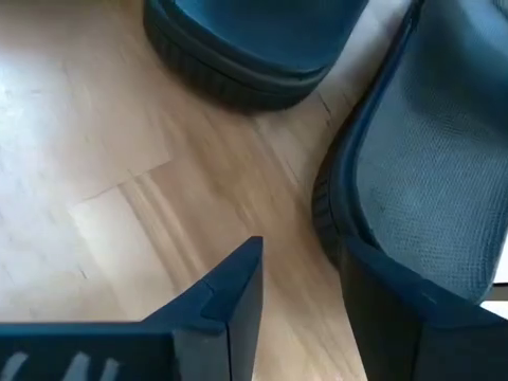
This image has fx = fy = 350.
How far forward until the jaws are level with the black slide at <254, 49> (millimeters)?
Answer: 34 millimeters more.
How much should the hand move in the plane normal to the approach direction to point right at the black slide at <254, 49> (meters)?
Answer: Move 0.018 meters left and 0.060 meters up.
